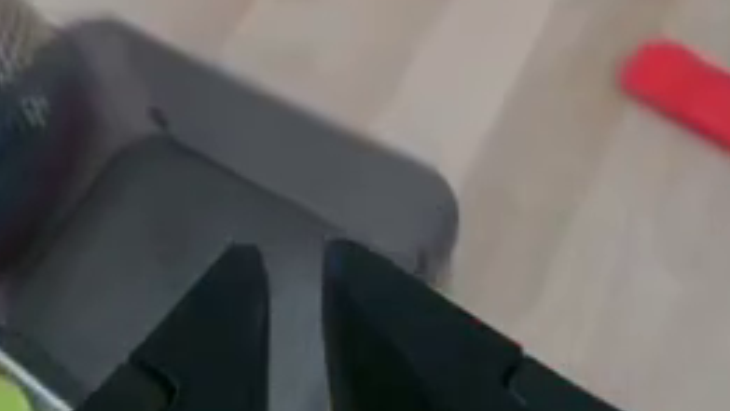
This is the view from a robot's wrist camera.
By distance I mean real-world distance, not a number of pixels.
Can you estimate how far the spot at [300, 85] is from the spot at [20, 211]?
14.5 centimetres
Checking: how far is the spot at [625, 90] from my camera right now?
41.0 centimetres
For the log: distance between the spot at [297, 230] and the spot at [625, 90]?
15.2 centimetres
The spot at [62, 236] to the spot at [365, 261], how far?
34.3 centimetres
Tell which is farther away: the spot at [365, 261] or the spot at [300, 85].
the spot at [300, 85]
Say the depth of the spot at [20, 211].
39.8 centimetres
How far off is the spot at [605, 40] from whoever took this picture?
42.5 centimetres
